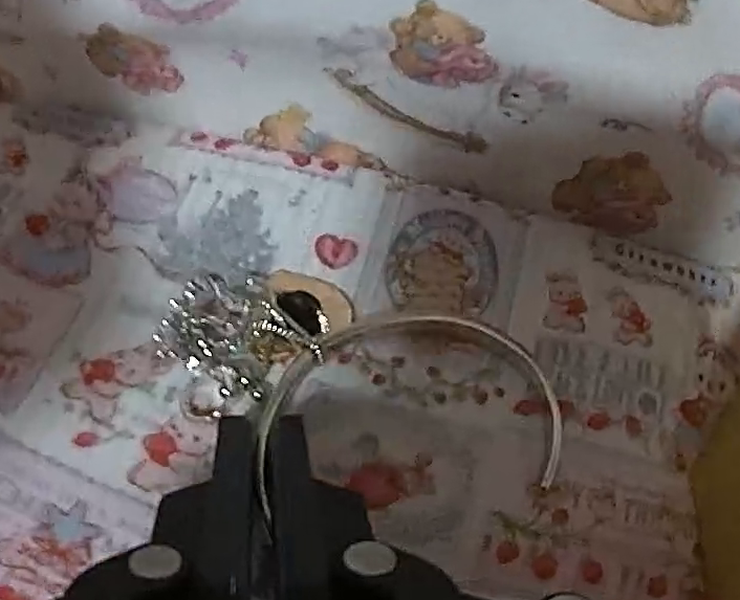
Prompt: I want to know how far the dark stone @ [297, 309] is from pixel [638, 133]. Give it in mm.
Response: ~88 mm

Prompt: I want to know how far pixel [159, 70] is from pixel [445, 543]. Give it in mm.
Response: ~134 mm

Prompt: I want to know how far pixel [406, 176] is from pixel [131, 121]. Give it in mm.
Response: ~82 mm

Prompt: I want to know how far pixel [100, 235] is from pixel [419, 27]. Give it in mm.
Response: ~95 mm

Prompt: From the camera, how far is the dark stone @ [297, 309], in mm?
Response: ~147 mm

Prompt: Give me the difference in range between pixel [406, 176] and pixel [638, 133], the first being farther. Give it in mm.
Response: ~36 mm

